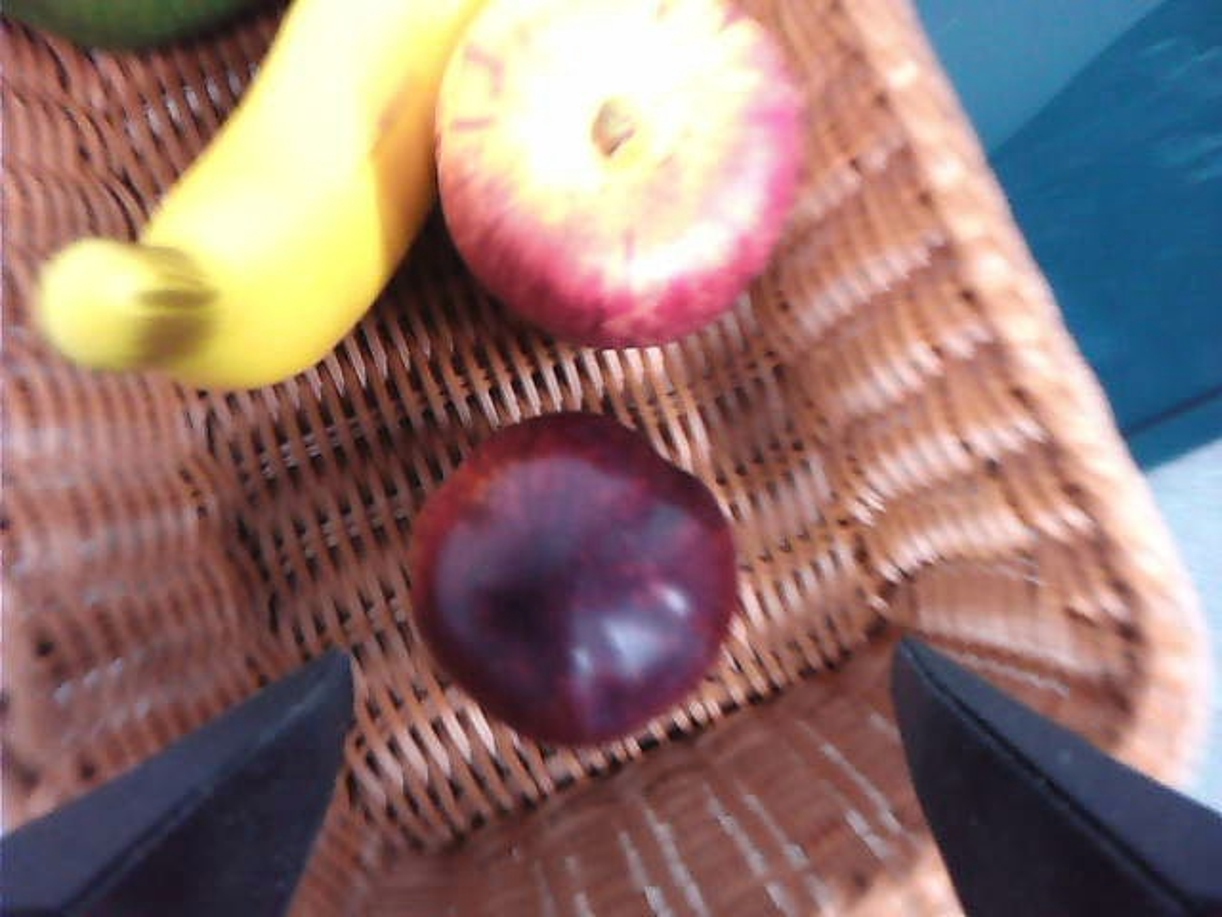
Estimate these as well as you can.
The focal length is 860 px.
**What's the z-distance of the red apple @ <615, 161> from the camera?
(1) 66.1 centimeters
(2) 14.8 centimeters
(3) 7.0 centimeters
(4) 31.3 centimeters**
2

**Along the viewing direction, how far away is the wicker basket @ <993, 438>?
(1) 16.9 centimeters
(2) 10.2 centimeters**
1

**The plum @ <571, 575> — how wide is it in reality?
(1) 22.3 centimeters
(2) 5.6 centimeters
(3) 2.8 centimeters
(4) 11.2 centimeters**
2

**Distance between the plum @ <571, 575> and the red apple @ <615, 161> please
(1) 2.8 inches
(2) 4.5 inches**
1

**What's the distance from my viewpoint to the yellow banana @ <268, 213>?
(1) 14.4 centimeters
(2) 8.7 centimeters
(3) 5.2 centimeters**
1

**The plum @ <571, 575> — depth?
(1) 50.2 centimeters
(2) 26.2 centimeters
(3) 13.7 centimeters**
3

